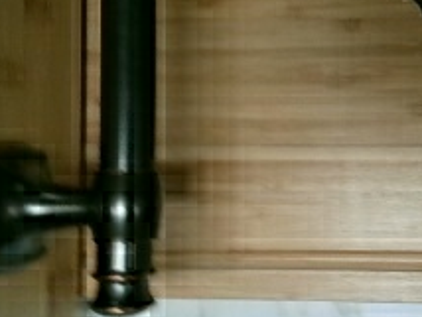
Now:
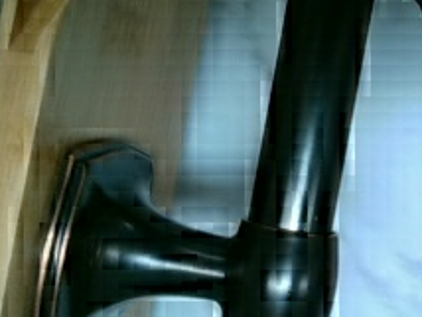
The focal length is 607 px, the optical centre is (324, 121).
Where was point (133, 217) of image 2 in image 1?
moved
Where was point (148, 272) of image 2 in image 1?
moved
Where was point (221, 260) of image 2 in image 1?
moved
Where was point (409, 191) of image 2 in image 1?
out of view
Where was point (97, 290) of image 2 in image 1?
moved
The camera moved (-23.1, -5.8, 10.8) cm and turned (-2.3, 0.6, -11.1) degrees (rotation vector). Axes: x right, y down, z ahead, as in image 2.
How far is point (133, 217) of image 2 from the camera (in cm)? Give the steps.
In image 1: it moved, so can't triangulate
Depth by eye ≈ 12.9 cm
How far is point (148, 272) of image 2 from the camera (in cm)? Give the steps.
In image 1: it moved, so can't triangulate
Depth by eye ≈ 12.6 cm
